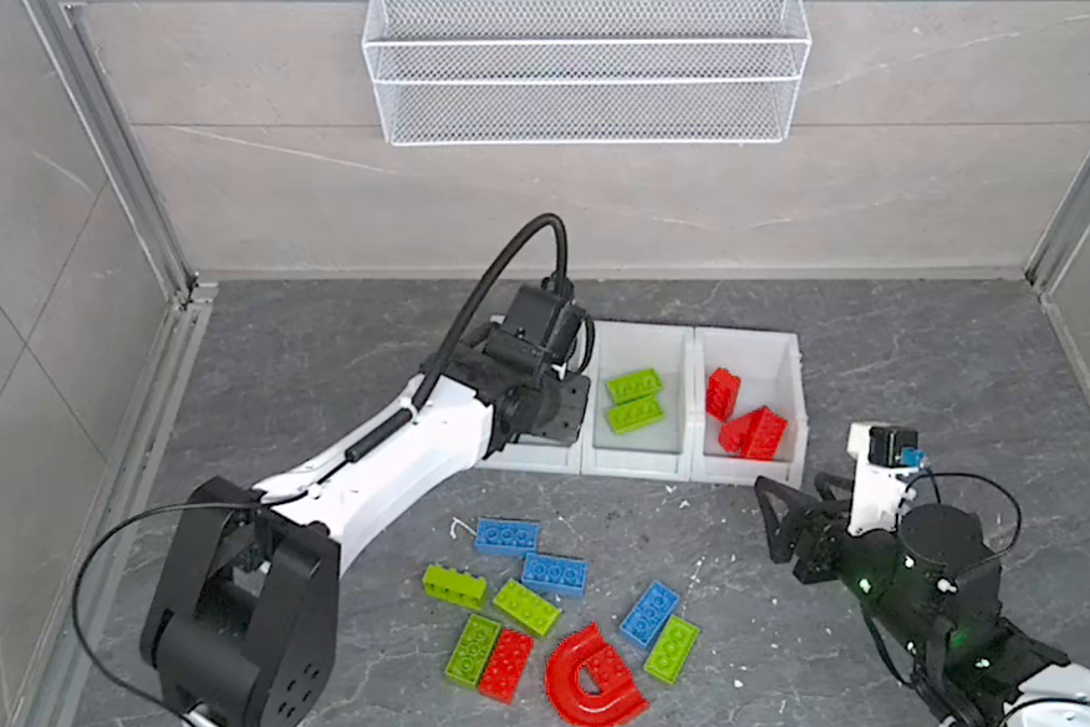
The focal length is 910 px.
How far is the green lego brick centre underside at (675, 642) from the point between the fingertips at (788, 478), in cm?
20.7
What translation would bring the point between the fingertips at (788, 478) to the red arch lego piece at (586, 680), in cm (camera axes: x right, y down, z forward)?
-18.7, 20.1, 3.7
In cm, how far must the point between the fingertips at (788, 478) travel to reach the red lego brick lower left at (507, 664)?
32.3
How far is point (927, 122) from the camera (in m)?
1.089
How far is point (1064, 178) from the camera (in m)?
1.155
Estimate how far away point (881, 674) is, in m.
0.891
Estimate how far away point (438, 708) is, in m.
0.868
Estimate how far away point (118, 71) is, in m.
1.031
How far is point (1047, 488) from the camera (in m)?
1.028
